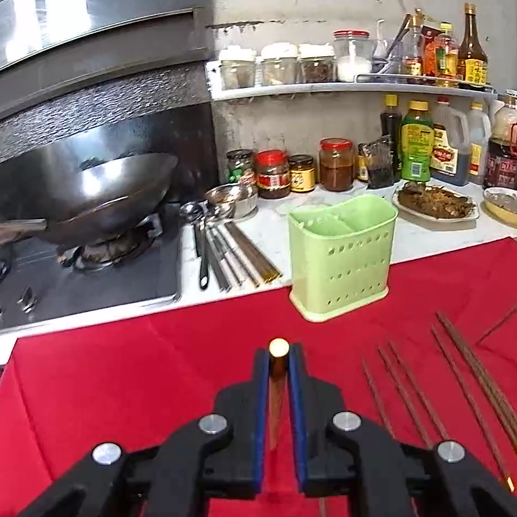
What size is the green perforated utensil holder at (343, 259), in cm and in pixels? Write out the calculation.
Physical span ≈ 16.2 cm
Edges: (342, 202), (345, 312)
Span in pixels = sqrt((345 - 342)^2 + (312 - 202)^2) = 110 px
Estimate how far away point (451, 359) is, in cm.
38.5
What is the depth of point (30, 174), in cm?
70.8
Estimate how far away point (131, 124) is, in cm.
72.5
